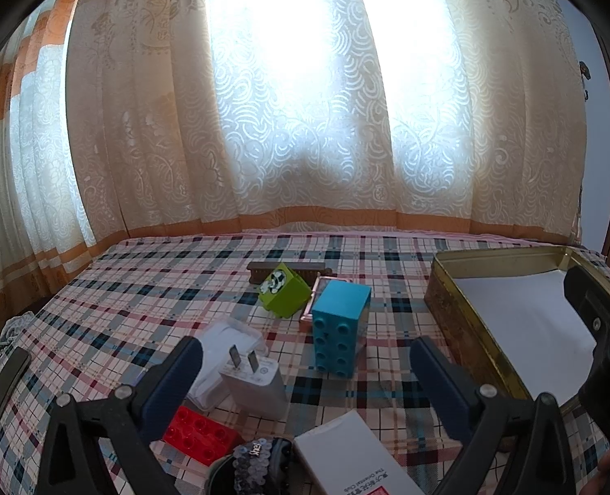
Q1. How far into the scene is the green cube at pixel (284,290), counting from the camera?
A1. 8.9 in

Q2. I need to know if the red brick at pixel (200,435) is closer than 9.5 in to the camera. Reply YES or NO.
A2. YES

Q3. how far apart the white plug adapter at pixel (255,382) and the red brick at pixel (200,435)
A3. 2.2 in

Q4. Can you tell me whether the spot at pixel (381,339) or the white plug adapter at pixel (255,382) is closer to the camera?
A4. The white plug adapter at pixel (255,382)

